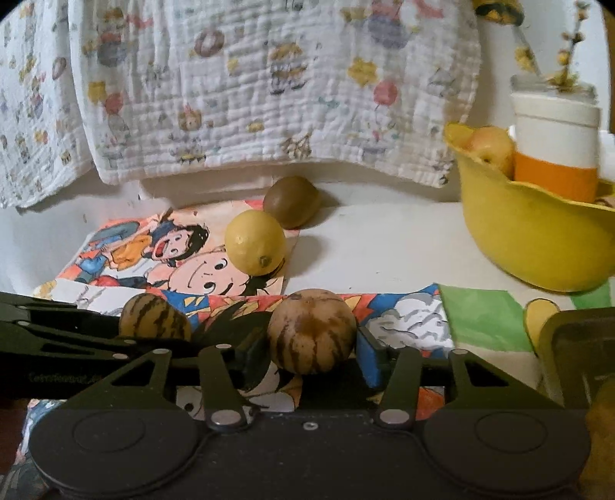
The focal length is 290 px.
[request] Find the true width of the lemon. I need it in inches. No need to be exact.
[reply] 2 in
[request] If you stretched a string from the yellow bowl @ (534, 239) straight to the white tabletop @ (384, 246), how long would it be in inches? No need to be exact.
[reply] 6 in
[request] which of the white tabletop and the yellow bowl does the camera see from farther away
[reply] the white tabletop
